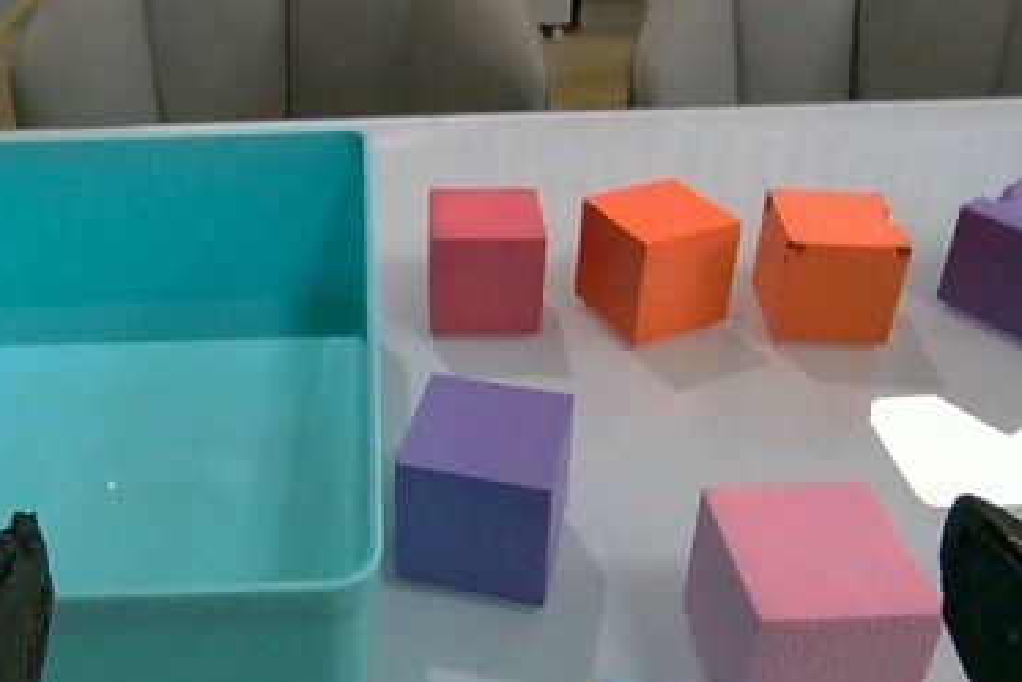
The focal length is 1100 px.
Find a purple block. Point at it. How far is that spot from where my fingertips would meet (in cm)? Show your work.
Where the fingertips would meet: at (462, 509), depth ≈ 10.2 cm
Purple block: at (478, 483), depth ≈ 39.1 cm
Forward = object depth − fingertip depth = 39.1 − 10.2 = 28.9 cm
Right of the fingertips ≈ 3.1 cm
Down from the fingertips ≈ 5.1 cm
Distance = √(forward² + right² + down²) = √(28.9² + 3.1² + 5.1²) = 29.5 cm
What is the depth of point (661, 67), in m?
0.952
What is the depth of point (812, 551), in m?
0.355
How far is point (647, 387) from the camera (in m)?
0.544
